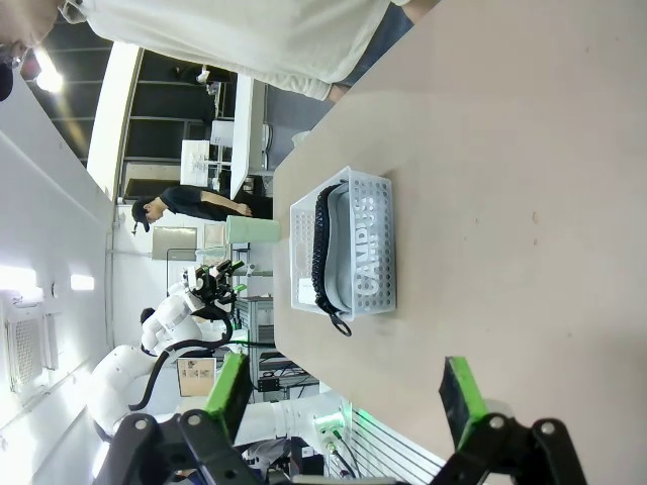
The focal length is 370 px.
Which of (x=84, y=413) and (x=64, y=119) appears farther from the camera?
(x=64, y=119)

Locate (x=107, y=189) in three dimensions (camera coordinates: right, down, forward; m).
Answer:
(-2.933, -0.821, 4.306)

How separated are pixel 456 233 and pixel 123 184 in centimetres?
517.3

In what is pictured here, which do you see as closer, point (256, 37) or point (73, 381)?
point (256, 37)

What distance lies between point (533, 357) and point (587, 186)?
16.0 centimetres

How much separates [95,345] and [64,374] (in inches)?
40.04

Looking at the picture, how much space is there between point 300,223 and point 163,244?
188.04 inches

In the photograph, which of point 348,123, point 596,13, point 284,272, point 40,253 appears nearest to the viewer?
point 596,13

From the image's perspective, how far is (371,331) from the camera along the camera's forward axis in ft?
1.900

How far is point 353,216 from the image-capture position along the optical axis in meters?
0.490

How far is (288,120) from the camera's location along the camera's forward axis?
348.0cm

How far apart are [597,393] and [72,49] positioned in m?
5.952

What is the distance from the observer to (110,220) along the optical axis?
174.89 inches

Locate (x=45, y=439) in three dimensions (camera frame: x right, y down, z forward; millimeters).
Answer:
(-2276, 1551, 2058)

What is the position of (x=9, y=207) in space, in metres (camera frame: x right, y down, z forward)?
(-2.214, -0.298, 1.868)

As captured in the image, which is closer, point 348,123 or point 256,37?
point 256,37

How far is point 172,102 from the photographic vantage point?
441.0 cm

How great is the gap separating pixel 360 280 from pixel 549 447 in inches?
16.59

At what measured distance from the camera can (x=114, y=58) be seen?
157.79 inches

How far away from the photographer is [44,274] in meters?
2.487

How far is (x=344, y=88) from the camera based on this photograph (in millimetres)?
787

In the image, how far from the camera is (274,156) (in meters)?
3.800

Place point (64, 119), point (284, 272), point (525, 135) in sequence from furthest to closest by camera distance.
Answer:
1. point (64, 119)
2. point (284, 272)
3. point (525, 135)
